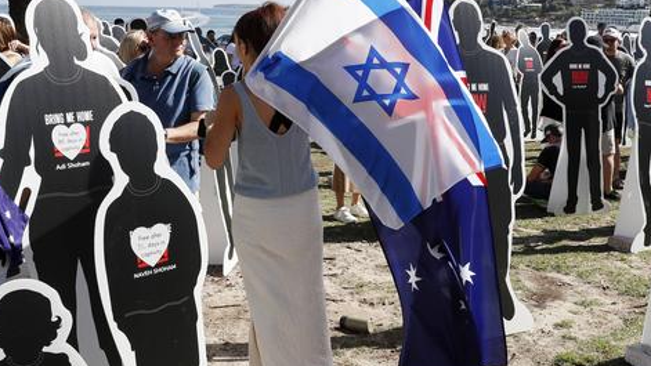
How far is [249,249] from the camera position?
3540 millimetres

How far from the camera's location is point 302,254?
3.58 meters

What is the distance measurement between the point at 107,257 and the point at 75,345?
84cm

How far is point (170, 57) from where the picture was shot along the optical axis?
4354mm

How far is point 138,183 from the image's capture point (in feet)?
9.77

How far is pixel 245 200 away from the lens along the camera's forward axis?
3.49 meters

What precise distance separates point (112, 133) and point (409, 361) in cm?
196

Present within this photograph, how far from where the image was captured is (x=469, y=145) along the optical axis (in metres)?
3.32

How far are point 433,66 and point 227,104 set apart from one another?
3.06 ft

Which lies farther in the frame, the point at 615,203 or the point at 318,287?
the point at 615,203

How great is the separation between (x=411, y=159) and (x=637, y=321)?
2868 mm

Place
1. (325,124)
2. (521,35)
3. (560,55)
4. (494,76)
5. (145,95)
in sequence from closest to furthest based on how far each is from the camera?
1. (325,124)
2. (145,95)
3. (494,76)
4. (560,55)
5. (521,35)

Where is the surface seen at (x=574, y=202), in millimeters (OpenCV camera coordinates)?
(2680, 208, 8103)

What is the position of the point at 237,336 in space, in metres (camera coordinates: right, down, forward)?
(-0.58, 1.01, 4.93)

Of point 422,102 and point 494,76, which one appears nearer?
point 422,102

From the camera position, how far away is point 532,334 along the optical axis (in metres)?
5.00

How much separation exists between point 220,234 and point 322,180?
377 centimetres

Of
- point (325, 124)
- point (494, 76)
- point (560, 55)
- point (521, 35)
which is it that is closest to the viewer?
point (325, 124)

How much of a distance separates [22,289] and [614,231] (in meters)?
5.98

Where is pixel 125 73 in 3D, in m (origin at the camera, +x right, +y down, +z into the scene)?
(-1.19, -0.65, 4.44)

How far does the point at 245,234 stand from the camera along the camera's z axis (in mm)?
3521

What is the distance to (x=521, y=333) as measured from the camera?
5.02 metres

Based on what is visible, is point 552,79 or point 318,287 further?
point 552,79
